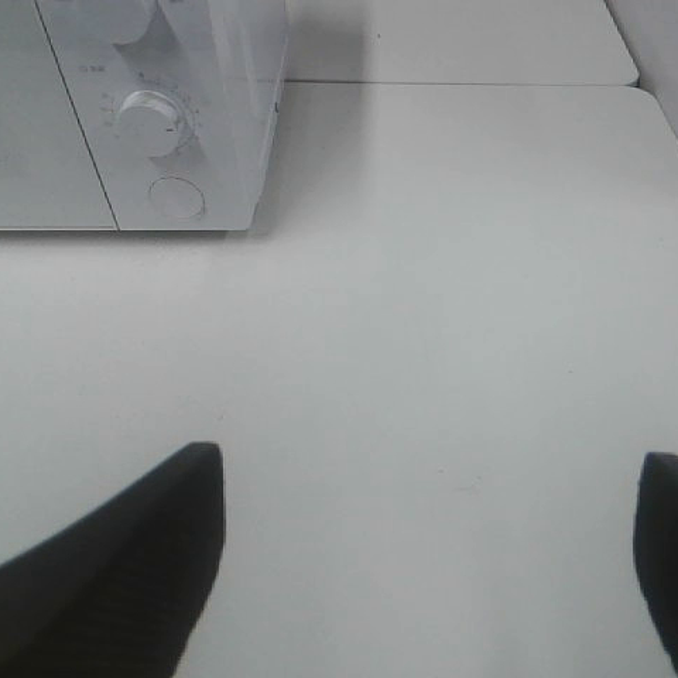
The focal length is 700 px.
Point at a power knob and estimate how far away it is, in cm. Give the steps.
Location: (150, 120)
Opposite edges: (128, 146), (174, 100)
Apparent span = √((174 − 128)² + (146 − 100)²) = 65 px
Real span ≈ 3.9 cm
Distance from the camera = focal length × real span ÷ apparent span = 700 × 3.9 ÷ 65 = 42.0 cm
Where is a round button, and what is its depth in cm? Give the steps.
Location: (175, 197)
Opposite edges: (150, 197), (204, 197)
Apparent span = 204 − 150 = 54 px
Real span ≈ 3.5 cm
Distance from the camera = focal length × real span ÷ apparent span = 700 × 3.5 ÷ 54 = 45.4 cm
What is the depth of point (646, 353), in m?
0.450
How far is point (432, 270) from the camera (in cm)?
49.9
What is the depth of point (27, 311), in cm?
45.9
